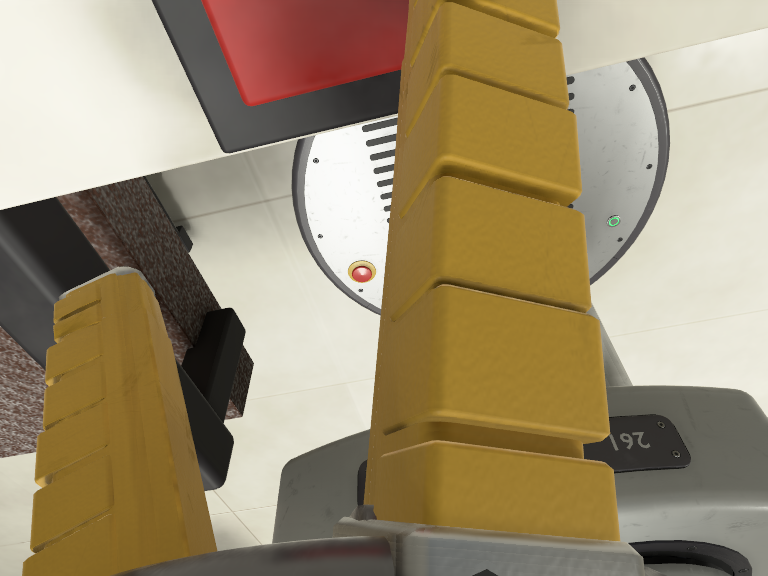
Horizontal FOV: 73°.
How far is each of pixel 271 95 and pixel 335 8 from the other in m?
0.02

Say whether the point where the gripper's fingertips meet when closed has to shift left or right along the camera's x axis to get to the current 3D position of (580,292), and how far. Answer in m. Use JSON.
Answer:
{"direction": "right", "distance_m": 0.027}

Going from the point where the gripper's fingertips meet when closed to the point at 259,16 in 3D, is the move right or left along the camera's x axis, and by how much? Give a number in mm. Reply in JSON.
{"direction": "left", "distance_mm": 17}

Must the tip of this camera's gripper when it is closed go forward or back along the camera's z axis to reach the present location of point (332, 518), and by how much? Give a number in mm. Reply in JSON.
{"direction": "forward", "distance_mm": 160}

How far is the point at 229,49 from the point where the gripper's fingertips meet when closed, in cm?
5.4

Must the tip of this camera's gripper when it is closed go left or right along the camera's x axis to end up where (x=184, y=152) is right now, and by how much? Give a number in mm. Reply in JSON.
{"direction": "left", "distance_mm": 59}

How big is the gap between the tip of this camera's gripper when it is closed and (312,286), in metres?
1.09

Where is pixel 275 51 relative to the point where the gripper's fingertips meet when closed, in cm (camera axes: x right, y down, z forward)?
(-1.5, -3.5, -3.3)

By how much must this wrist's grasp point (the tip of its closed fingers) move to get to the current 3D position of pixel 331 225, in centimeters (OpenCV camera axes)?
(-7.5, -8.4, 67.4)

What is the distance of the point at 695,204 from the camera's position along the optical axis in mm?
1102

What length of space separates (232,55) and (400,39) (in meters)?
0.04

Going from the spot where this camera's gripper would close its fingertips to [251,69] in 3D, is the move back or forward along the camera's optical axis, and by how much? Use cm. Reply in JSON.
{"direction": "back", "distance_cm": 3.1}

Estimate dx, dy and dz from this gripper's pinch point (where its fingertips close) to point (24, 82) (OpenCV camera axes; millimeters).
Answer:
(-102, -48, 17)

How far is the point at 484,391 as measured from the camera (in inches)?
1.68

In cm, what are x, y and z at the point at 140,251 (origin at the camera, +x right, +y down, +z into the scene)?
(-23.4, -3.5, 49.7)

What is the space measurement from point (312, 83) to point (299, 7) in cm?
1.5

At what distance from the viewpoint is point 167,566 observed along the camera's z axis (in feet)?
0.13

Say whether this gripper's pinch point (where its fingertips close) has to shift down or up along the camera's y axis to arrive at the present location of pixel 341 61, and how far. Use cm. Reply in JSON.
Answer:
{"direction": "up", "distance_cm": 3.3}

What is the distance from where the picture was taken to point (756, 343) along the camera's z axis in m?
1.39

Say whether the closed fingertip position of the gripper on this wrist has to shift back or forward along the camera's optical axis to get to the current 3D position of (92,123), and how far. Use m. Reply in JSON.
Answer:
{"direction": "forward", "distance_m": 0.026}
